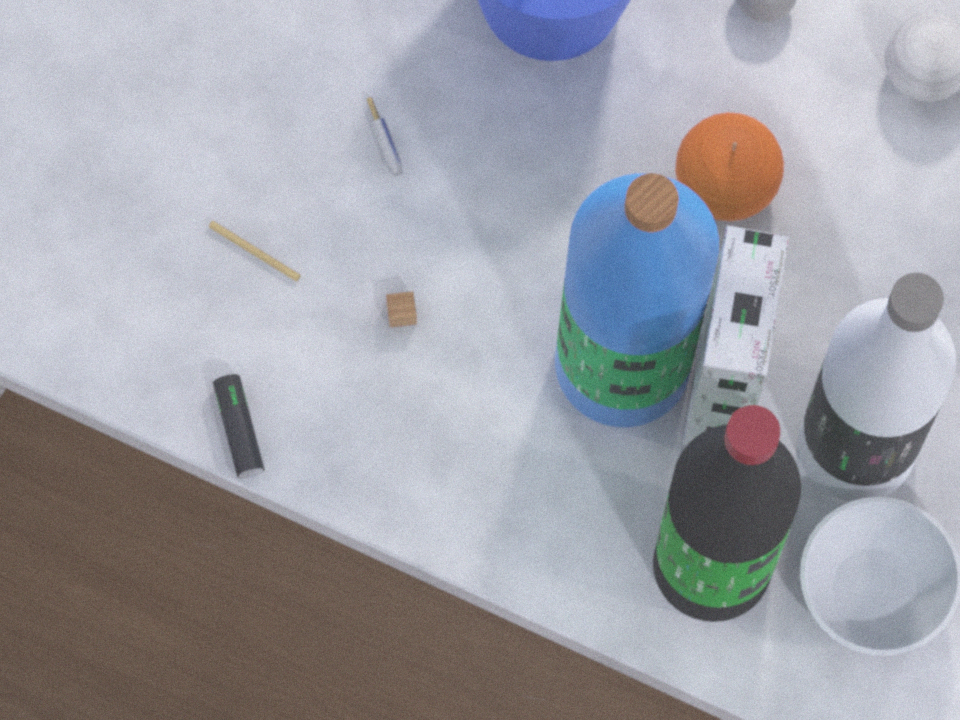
depth of the cube at (401, 309)
A. 1.54 meters B. 2.38 meters
B

Give the depth of point (340, 633) relative to the camera.
A. 3.30 meters B. 6.20 meters
A

I'm wondering how far the plug at (385, 141) is from point (810, 445).
A. 0.65 meters B. 0.35 meters
B

